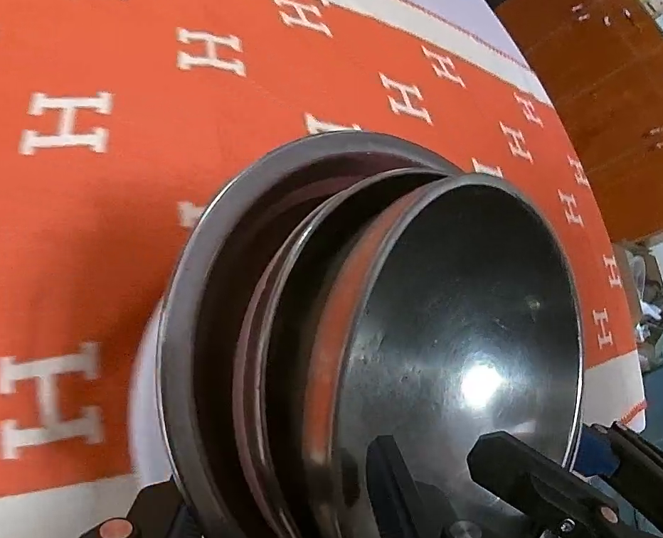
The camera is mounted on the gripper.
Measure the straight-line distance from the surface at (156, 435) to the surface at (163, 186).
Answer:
12.5 cm
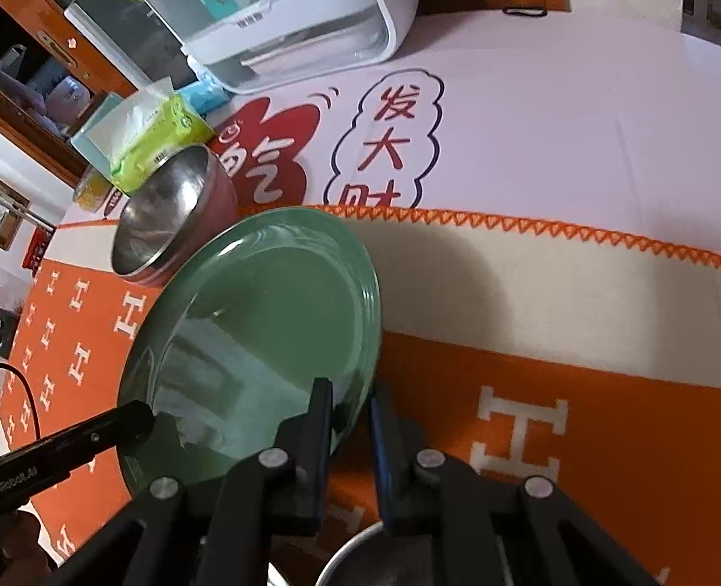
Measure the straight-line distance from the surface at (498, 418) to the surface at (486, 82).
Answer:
25.5 cm
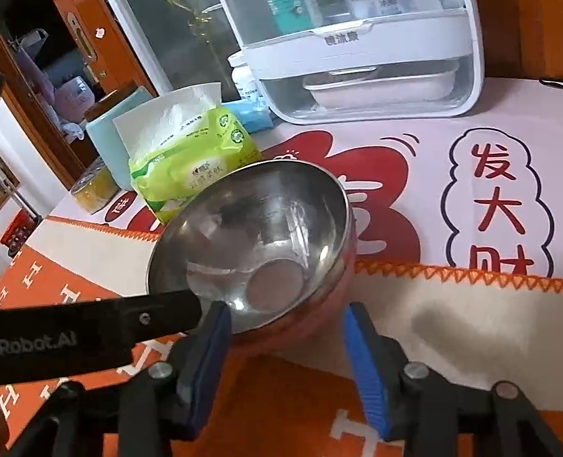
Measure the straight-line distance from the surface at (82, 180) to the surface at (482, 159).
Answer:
51.7 cm
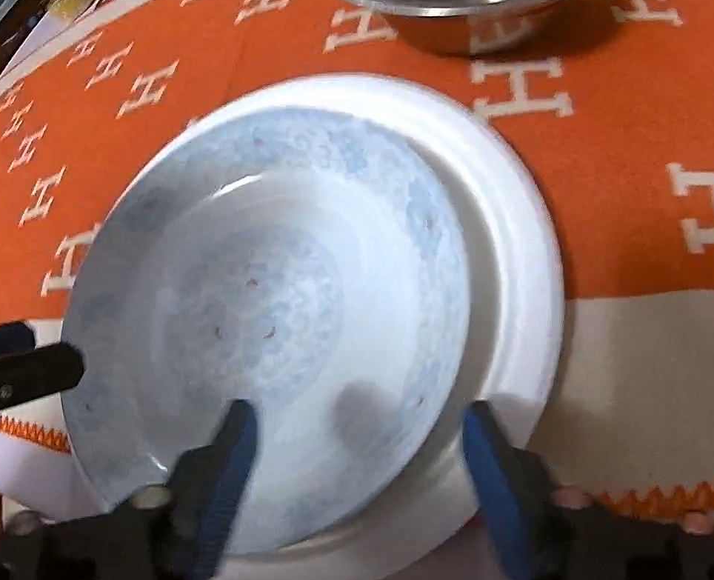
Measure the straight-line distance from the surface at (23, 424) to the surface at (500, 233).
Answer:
27.3 cm
